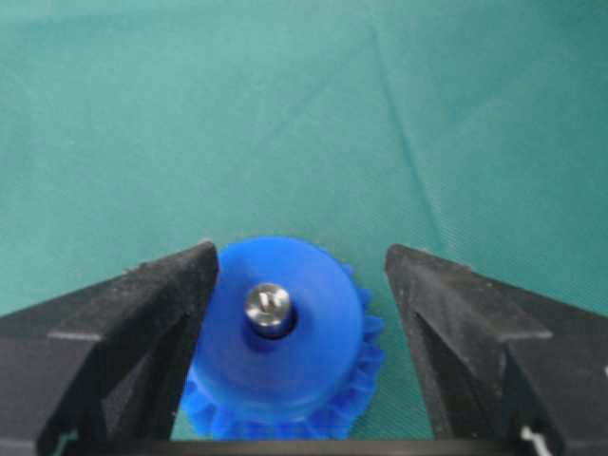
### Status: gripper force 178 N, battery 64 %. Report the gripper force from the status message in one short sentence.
The gripper force is 178 N.

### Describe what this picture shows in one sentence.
A round blue gear-like part with a small metallic piece at its centre sits between two dark gripper fingers, over a green surface.

### Need the farther of the shaft seen at x=268, y=304 and the spot at x=393, y=93 from the camera.
the spot at x=393, y=93

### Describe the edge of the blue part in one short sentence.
Its lower edge is ringed with gear-like teeth.

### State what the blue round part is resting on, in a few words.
A green cloth-like surface.

